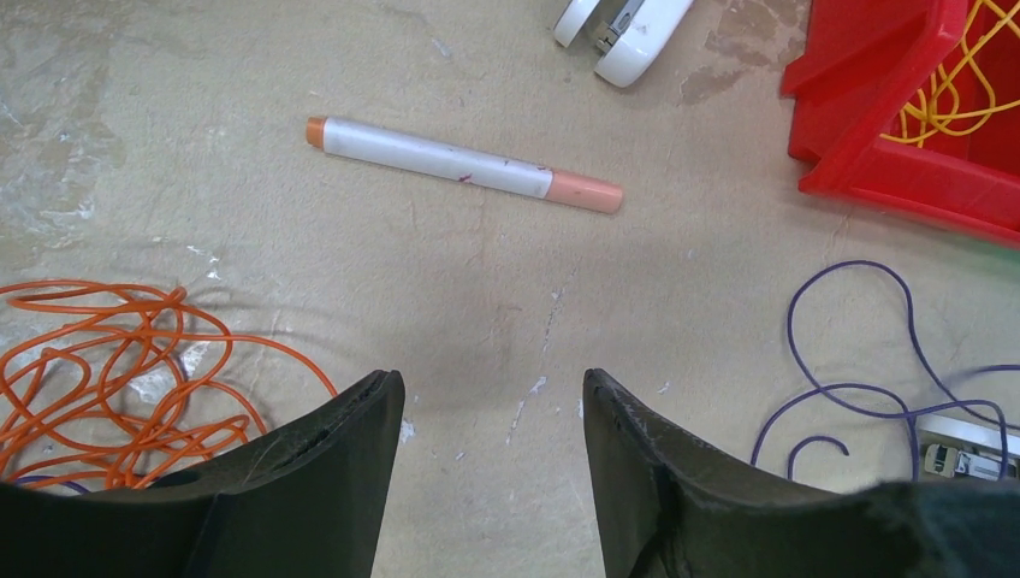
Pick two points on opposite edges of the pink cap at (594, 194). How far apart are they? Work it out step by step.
Real size ≈ 3.0 cm
Endpoints: (551, 184), (621, 201)
Size in the image = √((621 − 551)² + (201 − 184)²) = 72 px
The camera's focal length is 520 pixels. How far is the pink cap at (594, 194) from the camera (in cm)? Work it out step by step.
Distance = focal length × real size / size in the image = 520 × 3.0 / 72 = 21.7 cm
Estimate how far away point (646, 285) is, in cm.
22.1
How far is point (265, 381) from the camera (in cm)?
18.8
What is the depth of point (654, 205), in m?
0.223
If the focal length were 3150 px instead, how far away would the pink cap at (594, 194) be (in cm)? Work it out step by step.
Distance = focal length × real size / size in the image = 3150 × 3.0 / 72 = 131.2 cm
